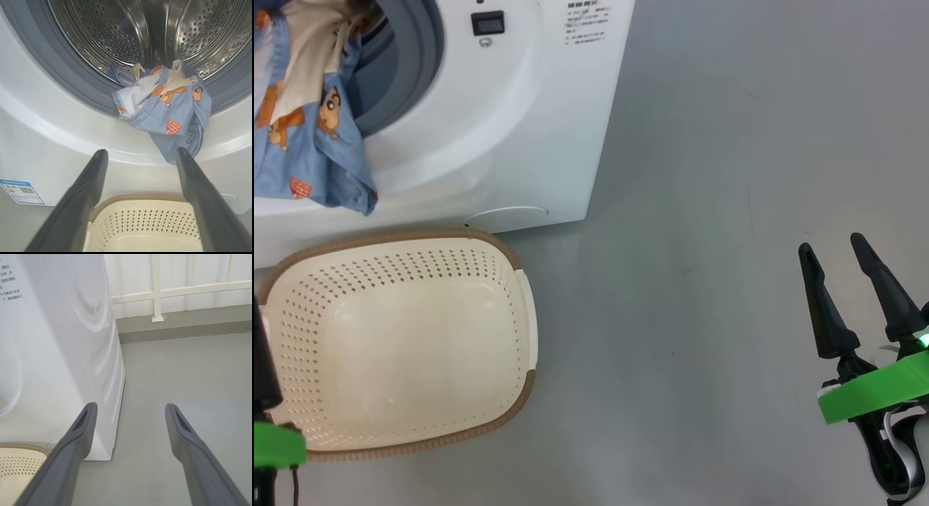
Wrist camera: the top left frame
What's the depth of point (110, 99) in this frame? The camera is 23.4cm from point (110, 99).
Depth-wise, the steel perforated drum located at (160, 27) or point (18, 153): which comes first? Looks like point (18, 153).
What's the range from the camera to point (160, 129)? I'd estimate 17.6cm.
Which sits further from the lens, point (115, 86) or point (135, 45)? It would be point (135, 45).
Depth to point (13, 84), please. Close to 21.7cm.
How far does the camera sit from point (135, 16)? Roughly 48.2cm.
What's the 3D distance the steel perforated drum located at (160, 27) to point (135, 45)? About 9.6cm, straight-line.
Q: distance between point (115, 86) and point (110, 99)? Looks like 3.1cm.
